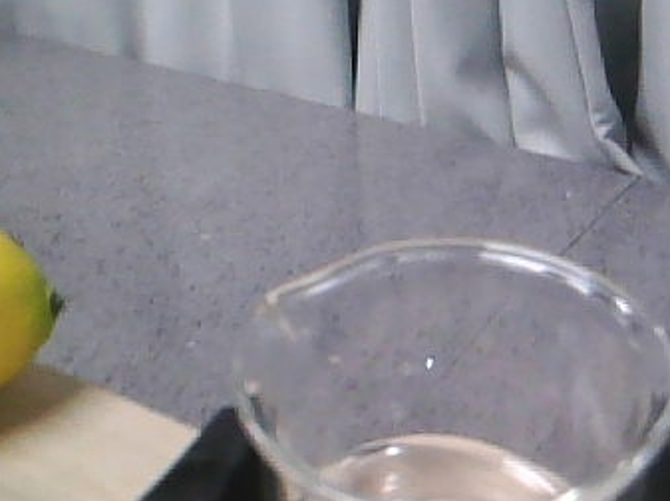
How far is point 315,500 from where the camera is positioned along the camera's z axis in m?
0.099

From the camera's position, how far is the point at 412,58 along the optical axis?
1.987ft

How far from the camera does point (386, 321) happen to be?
0.417ft

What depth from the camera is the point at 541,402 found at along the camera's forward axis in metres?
0.128

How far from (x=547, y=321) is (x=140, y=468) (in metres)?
0.205

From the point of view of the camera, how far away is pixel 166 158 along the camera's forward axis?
57.6 centimetres

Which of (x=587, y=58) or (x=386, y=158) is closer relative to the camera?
(x=587, y=58)

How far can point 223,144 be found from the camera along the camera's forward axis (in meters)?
0.595

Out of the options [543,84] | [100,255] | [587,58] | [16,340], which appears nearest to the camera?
[16,340]

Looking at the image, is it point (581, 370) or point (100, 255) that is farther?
point (100, 255)

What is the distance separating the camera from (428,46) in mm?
587

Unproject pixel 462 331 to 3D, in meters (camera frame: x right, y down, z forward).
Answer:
(0.017, 0.011, 0.128)

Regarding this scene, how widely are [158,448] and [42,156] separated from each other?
1.033 ft

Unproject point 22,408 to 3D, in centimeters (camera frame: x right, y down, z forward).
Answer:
(-9.8, 5.0, 33.1)

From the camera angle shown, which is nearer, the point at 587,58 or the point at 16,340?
the point at 16,340

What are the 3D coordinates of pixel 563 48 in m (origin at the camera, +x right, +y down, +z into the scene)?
(0.128, -0.113, 0.533)

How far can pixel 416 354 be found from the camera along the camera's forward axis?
0.426 feet

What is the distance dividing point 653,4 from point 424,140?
166 mm

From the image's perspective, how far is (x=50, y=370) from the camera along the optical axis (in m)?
0.348

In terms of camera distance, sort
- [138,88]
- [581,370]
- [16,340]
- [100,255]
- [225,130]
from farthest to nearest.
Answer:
[138,88] > [225,130] > [100,255] > [16,340] > [581,370]

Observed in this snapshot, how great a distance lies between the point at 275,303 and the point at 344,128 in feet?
1.647

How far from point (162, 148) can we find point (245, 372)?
486mm

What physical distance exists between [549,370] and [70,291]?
0.342 m
